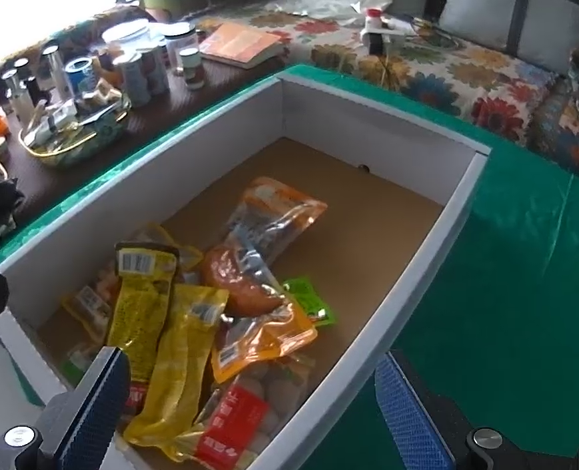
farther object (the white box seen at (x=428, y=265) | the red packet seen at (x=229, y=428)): the white box
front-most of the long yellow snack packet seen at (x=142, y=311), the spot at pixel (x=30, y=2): the long yellow snack packet seen at (x=142, y=311)
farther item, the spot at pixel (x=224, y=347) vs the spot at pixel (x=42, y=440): the spot at pixel (x=224, y=347)
